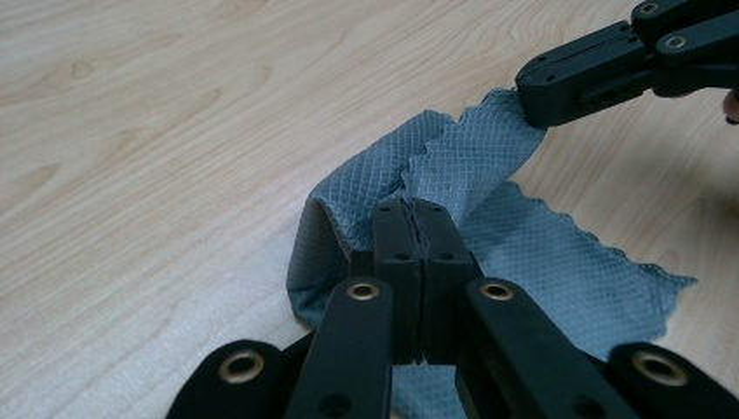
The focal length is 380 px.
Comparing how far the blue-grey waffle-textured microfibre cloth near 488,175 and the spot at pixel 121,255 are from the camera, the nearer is the blue-grey waffle-textured microfibre cloth near 488,175.
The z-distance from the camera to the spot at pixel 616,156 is 0.217 metres.
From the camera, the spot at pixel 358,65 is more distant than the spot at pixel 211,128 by 0.045 metres.
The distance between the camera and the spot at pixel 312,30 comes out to 0.251 metres.
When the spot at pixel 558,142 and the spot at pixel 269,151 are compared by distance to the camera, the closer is the spot at pixel 269,151.
